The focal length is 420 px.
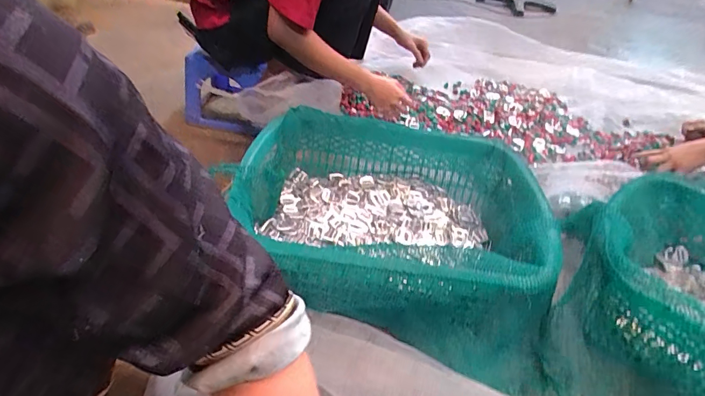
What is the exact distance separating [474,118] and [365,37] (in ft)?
1.196

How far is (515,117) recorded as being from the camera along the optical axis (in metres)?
1.167

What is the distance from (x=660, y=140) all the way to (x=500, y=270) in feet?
3.645

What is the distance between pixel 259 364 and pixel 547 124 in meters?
1.168

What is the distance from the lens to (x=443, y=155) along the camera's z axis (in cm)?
78.3

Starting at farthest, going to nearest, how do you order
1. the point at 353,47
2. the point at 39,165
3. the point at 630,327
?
the point at 353,47 → the point at 630,327 → the point at 39,165

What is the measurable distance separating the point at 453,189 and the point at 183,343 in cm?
68.1

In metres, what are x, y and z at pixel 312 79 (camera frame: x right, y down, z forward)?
(-0.100, -0.294, 1.041)

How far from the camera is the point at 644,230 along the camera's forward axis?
759 millimetres

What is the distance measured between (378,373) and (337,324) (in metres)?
0.079

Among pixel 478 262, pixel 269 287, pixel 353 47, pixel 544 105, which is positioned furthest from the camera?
pixel 544 105

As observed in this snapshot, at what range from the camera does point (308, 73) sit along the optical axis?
1.065 meters

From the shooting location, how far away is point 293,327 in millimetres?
288

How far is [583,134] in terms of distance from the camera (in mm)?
1207

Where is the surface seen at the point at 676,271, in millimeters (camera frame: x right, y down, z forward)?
(569, 129, 734)

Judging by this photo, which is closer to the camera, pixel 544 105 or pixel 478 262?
pixel 478 262

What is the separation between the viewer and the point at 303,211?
0.664 metres

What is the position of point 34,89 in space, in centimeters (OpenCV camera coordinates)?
(-11.0, -3.7, 14.4)

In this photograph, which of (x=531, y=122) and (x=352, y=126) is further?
(x=531, y=122)

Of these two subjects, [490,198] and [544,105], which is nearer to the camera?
[490,198]

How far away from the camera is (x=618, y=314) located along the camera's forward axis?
583 millimetres

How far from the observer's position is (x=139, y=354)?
0.748 feet

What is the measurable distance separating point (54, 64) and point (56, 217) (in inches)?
2.20
